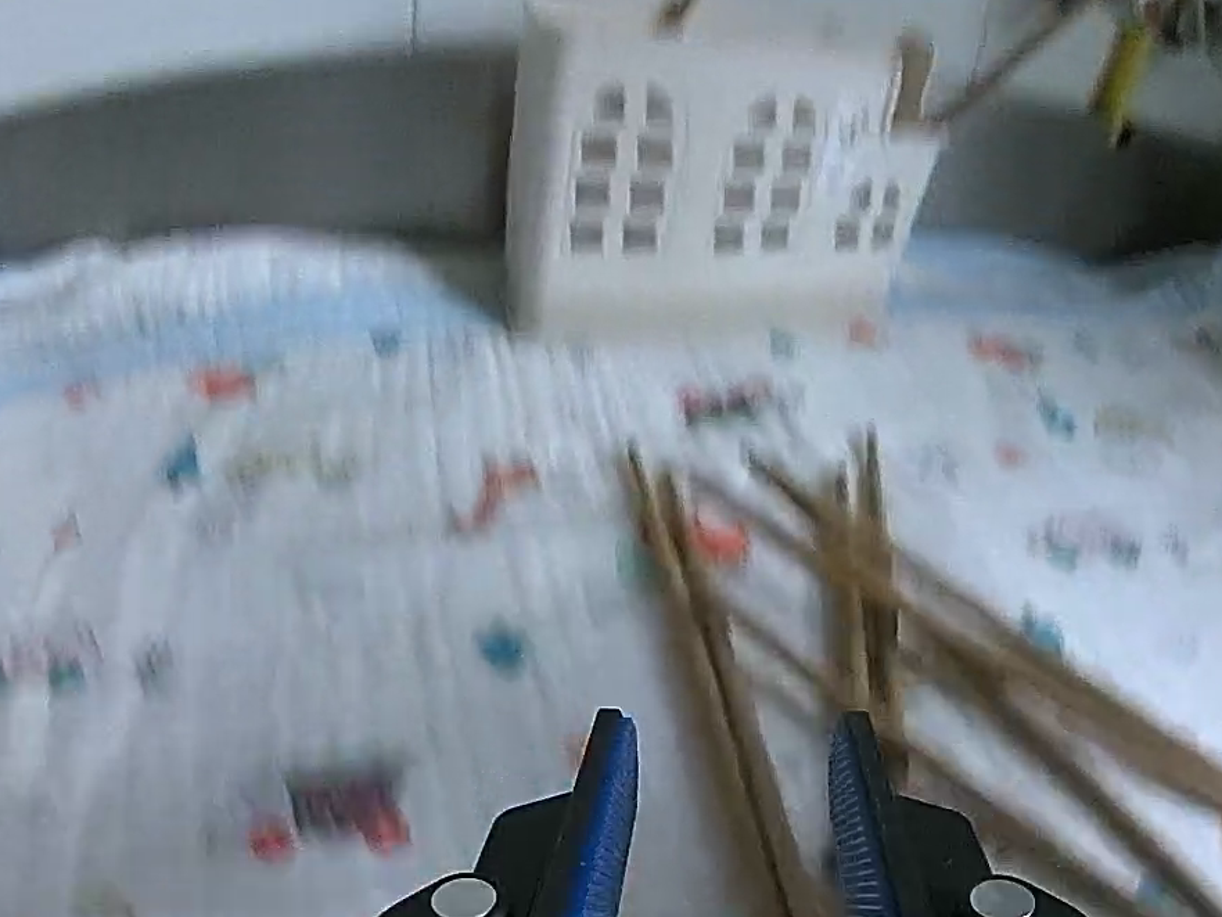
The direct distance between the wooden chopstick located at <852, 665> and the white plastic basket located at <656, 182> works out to 7.9 in.
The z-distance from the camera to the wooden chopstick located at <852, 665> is 9.9 in.
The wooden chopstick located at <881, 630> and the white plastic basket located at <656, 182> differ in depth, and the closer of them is the wooden chopstick.
